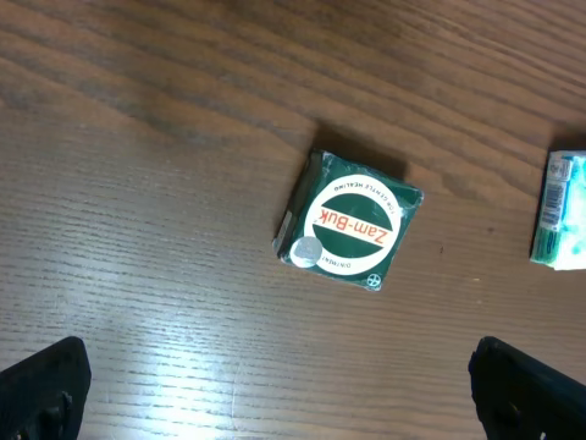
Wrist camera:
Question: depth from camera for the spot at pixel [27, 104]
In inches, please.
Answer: 7.2 in

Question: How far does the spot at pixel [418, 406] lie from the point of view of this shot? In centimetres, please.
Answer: 29.1 cm

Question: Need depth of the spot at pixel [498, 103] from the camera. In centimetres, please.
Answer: 25.1 cm

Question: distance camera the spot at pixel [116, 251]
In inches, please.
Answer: 8.2 in

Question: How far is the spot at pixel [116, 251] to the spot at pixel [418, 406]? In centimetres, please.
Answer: 23.5 cm

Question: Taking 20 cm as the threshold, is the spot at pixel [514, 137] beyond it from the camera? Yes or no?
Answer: Yes

